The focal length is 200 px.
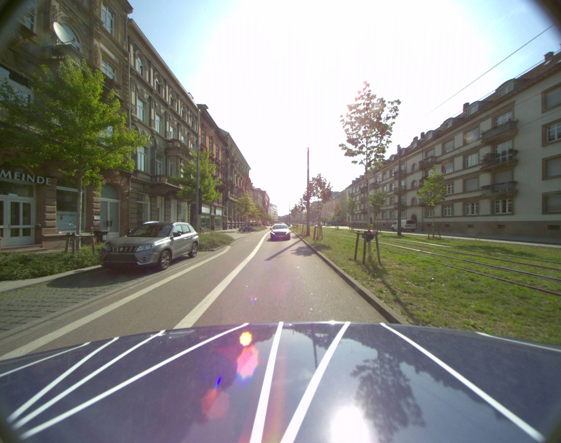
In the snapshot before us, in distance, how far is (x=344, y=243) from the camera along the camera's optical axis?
1491 cm

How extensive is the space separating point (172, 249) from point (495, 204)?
32785 mm

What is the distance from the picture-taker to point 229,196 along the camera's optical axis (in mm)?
38884

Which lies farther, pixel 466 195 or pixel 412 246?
pixel 466 195

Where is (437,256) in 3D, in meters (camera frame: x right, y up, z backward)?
(7.69, -1.59, -9.74)

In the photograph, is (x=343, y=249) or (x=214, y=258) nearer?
(x=214, y=258)

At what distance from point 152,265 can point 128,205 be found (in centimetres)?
1136

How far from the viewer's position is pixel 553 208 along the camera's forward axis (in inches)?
701

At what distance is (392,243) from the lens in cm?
1572

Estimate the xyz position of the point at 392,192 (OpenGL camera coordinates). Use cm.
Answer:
(2497, 701, -4445)

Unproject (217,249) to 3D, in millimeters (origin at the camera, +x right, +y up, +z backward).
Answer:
(-4010, -1590, -12322)

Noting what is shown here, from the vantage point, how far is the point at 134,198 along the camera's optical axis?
15.2 metres

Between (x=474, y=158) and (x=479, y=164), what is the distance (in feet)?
4.44

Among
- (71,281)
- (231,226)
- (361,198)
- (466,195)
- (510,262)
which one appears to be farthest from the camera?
(361,198)

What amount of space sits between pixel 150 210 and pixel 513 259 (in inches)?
916

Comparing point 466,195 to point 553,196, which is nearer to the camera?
point 553,196

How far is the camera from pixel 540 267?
23.5 feet

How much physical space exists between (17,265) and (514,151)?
3572 centimetres

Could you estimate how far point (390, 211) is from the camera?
45048 millimetres

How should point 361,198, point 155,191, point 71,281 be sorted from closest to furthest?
point 71,281
point 155,191
point 361,198

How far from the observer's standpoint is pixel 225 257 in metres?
10.2

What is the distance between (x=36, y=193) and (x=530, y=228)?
37396 millimetres

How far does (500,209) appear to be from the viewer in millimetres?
22212
